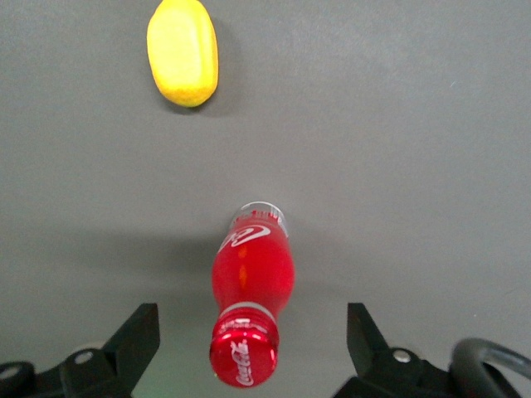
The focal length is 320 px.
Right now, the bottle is 13mm from the gripper tips.
